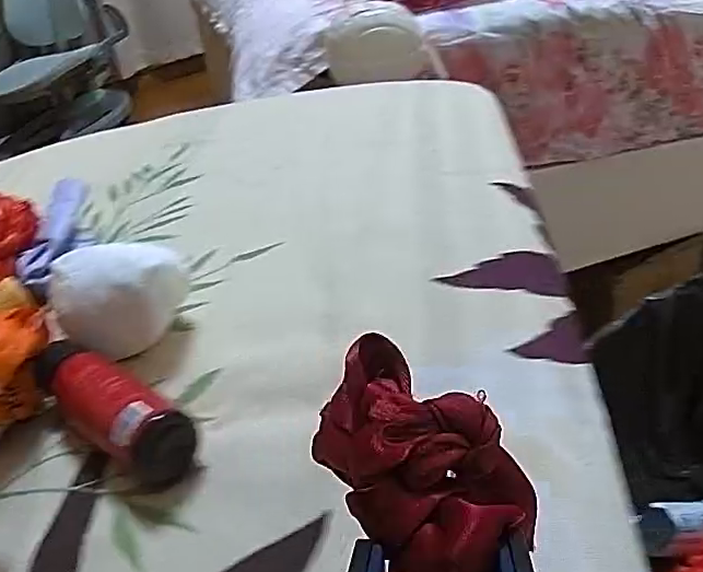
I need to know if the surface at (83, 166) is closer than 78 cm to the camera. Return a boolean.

true

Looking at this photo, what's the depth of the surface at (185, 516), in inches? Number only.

6.6

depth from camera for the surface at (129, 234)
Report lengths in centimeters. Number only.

30.2

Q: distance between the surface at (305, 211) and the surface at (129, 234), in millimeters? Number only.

84

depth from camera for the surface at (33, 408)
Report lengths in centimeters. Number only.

20.0

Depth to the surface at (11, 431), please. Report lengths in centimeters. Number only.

20.5

